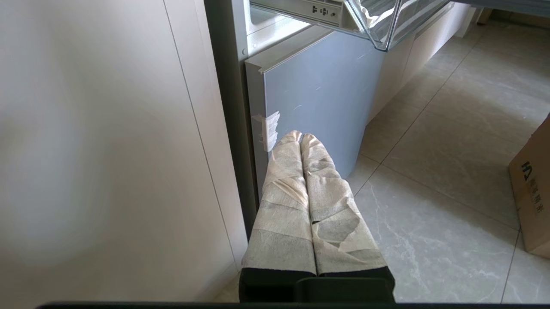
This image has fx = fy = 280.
Q1. Can you tell me which is farther away, point column 377, row 162 or point column 454, row 33? Tell me briefly.
A1. Probably point column 454, row 33.

Q2. What distance separates point column 233, row 137 from point column 377, row 162 (mm)? A rough figure will do. Tell me briefly.
A2. 962 mm or so.

Q3. Identify whichever of point column 73, row 92 and point column 255, row 114 lies farther from the camera. Tell me briefly.
A3. Looks like point column 255, row 114.

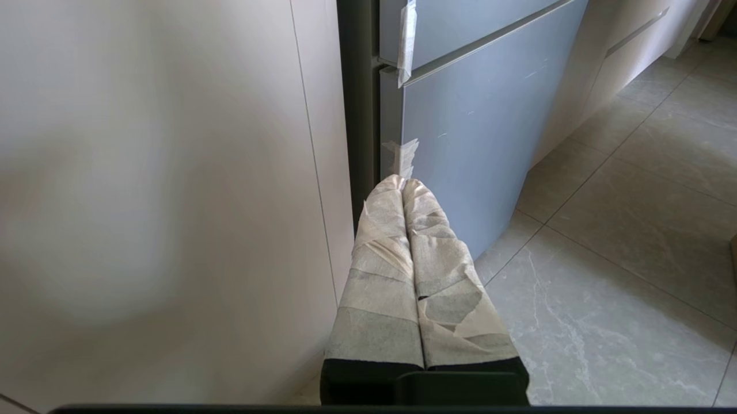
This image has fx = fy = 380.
Q4. Can you tell me which is farther away, point column 522, row 211 or point column 179, row 140? Tell me briefly.
A4. Probably point column 522, row 211.

Q5. What distance separates point column 620, row 25 from point column 179, row 140 (mm)? A rough figure will do. Tell me briefly.
A5. 1571 mm or so.

Q6. Identify whichever of point column 620, row 25 and point column 90, row 187 lies farther from the camera. Tell me briefly.
A6. Looks like point column 620, row 25.

